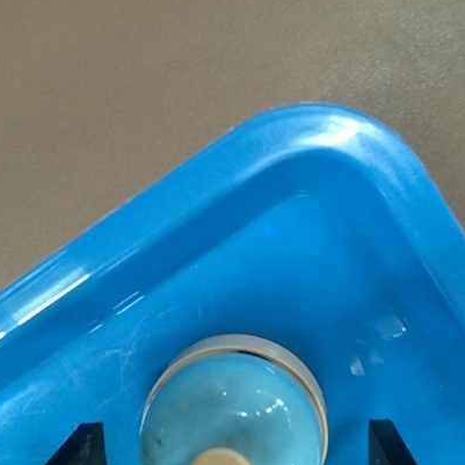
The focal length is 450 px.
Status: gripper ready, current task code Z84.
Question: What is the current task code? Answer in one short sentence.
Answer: The current task code is Z84.

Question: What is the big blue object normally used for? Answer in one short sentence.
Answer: It is normally used for holding or carrying things.

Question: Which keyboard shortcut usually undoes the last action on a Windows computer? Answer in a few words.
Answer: Ctrl plus Z

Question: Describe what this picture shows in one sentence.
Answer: A round turquoise object with a beige rim and knob sits in a blue tray on a brownish surface, with dark gripper tips at the bottom edge.

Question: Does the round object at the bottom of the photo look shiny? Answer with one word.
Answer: Yes

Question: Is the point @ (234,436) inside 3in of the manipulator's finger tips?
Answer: yep

